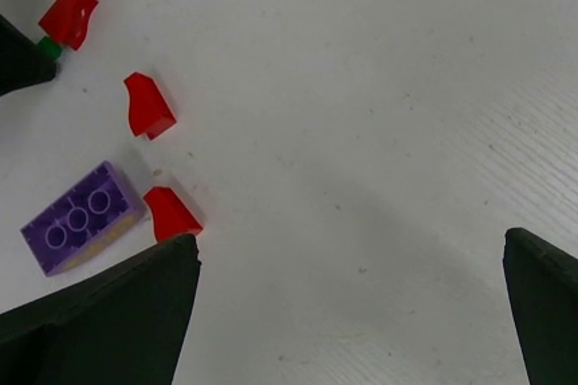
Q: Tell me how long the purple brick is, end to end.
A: 6.5 cm
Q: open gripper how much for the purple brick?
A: 3.6 cm
